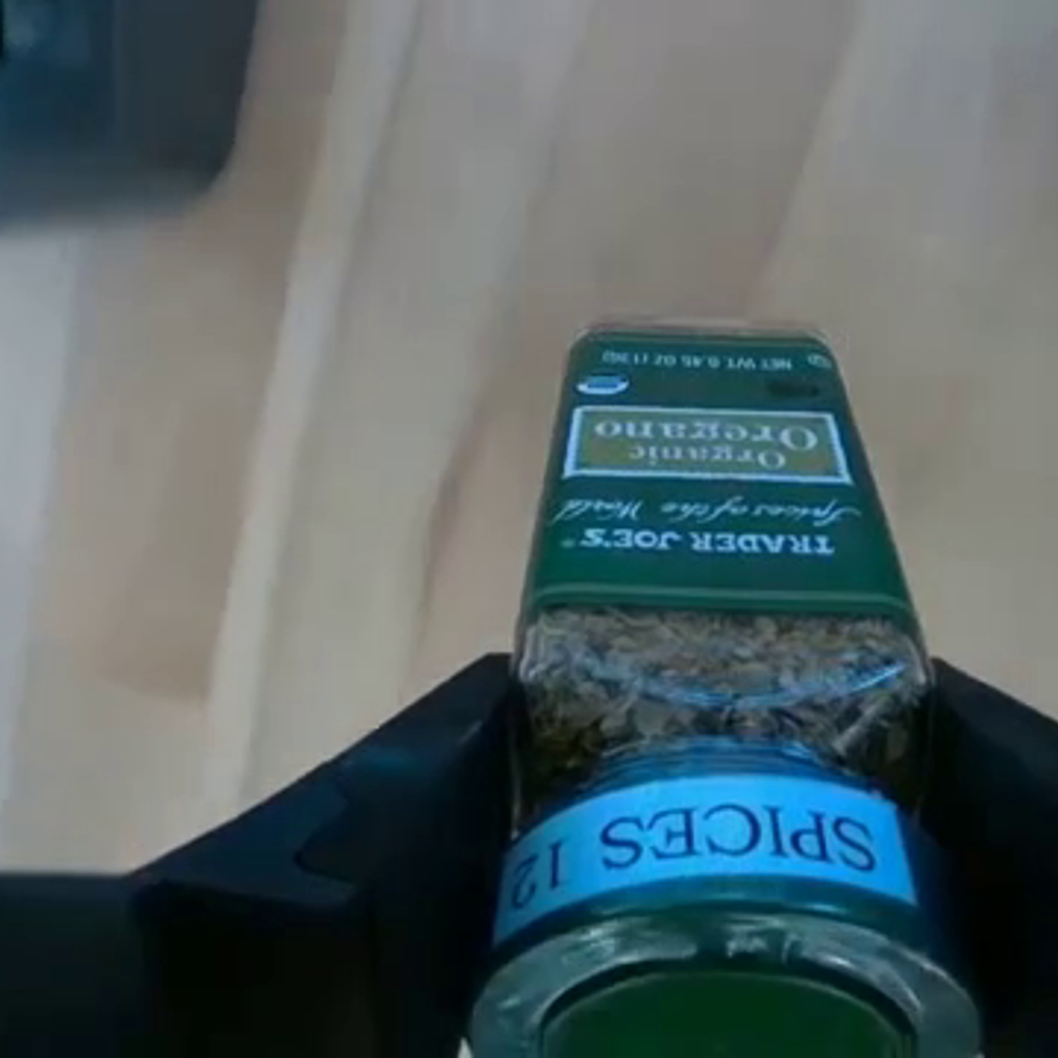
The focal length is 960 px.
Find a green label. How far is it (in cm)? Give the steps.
Location: (709, 501)
Edges: (552, 469), (872, 479)
Size in pixels = √((872 − 552)² + (479 − 469)²) = 320 px
Real size ≈ 3.8 cm
Distance = focal length × real size ÷ size in pixels = 960 × 3.8 ÷ 320 = 11.4 cm
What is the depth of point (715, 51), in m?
0.178
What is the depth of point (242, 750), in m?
0.233
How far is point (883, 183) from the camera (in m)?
0.181
